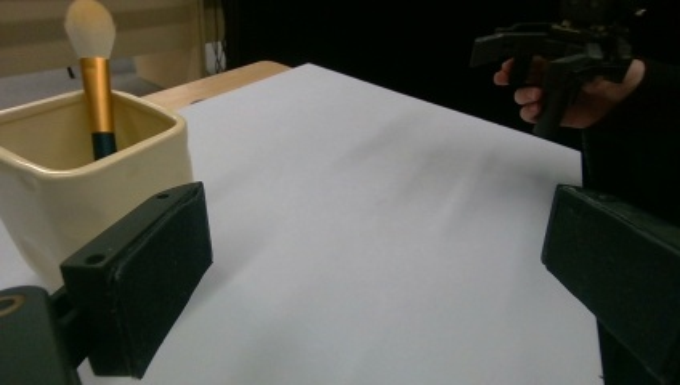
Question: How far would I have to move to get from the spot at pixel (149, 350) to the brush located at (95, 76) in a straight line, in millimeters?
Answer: 215 mm.

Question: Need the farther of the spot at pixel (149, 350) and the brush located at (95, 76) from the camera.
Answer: The brush located at (95, 76).

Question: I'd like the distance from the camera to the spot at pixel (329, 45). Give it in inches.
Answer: 48.9 in.

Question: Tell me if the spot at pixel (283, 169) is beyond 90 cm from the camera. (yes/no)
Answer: No.

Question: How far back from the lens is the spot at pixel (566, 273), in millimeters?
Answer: 76 mm.

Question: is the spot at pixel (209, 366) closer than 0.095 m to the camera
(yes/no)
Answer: No.

